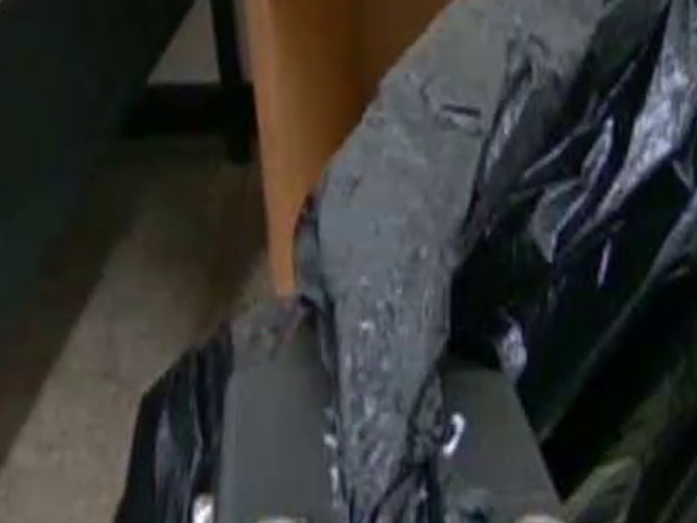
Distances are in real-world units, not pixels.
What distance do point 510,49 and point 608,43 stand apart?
23mm

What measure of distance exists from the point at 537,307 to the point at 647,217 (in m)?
0.027

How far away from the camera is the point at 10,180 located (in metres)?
0.413

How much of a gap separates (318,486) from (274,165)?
43.8cm

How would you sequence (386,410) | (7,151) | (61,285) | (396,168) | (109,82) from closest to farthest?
(386,410) < (396,168) < (7,151) < (109,82) < (61,285)

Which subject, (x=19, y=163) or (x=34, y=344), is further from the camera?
(x=34, y=344)

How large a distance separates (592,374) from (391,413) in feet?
0.248

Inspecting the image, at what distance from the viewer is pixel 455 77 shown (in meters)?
0.143

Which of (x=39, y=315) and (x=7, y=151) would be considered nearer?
(x=7, y=151)

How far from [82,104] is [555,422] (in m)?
0.389

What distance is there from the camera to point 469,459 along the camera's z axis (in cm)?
11.1

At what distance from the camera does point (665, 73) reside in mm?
164

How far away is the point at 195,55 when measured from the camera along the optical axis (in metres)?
0.948

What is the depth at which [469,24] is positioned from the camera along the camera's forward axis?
0.149m

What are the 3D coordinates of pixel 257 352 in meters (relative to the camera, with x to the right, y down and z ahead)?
(-0.014, 0.011, 0.128)

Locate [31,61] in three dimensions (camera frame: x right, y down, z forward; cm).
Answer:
(-16.6, -7.8, 42.7)

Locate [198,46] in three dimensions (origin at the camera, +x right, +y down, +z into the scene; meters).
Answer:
(-0.171, -0.181, 0.942)

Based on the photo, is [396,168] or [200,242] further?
[200,242]

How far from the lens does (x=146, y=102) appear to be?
968mm

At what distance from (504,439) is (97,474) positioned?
1.811 ft

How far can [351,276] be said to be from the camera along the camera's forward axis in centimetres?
12.3

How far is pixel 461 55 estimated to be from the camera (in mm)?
146

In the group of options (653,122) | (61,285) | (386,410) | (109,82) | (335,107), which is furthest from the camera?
(61,285)
